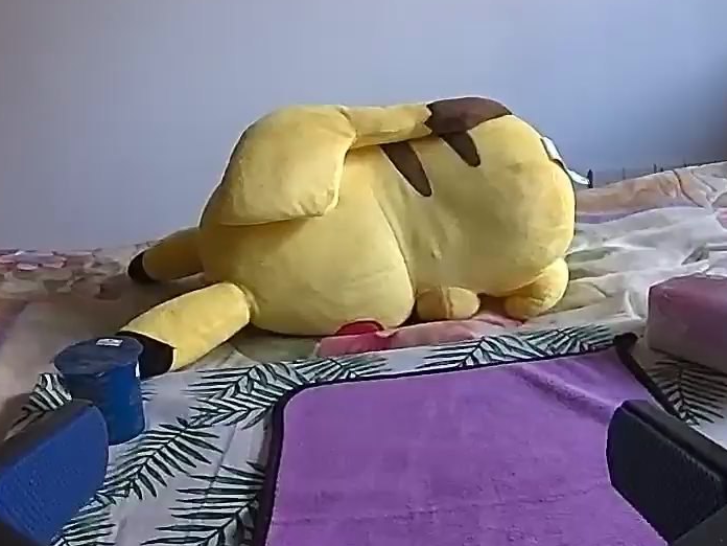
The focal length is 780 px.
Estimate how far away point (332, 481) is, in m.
0.476
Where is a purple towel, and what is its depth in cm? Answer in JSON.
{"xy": [445, 481], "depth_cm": 46.3}
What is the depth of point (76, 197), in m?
1.781
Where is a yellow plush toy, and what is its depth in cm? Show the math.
Location: (341, 217)
Edges: (327, 106), (358, 321)
Apparent span = √((358 - 327)² + (321 - 106)²) = 217 px
Real span ≈ 21.2 cm
Distance = focal length × real span / apparent span = 780 × 21.2 / 217 = 76.2 cm
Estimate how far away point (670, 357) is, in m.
0.595
